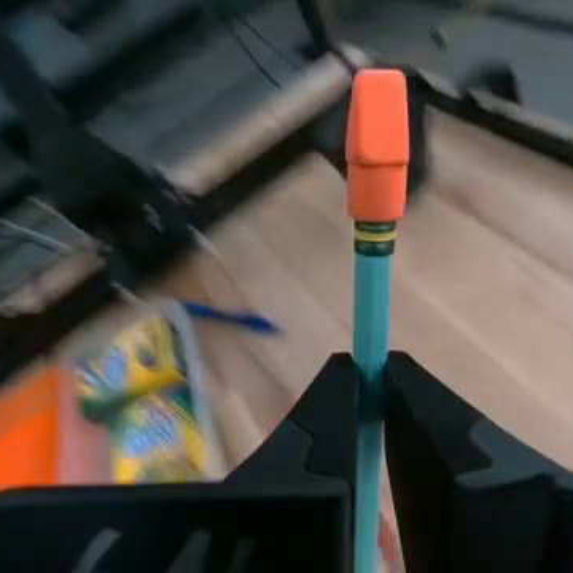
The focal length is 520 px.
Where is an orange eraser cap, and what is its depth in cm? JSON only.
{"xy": [379, 109], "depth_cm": 8.8}
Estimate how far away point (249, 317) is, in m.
0.513
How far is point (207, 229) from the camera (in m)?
0.638
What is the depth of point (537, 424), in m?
0.349
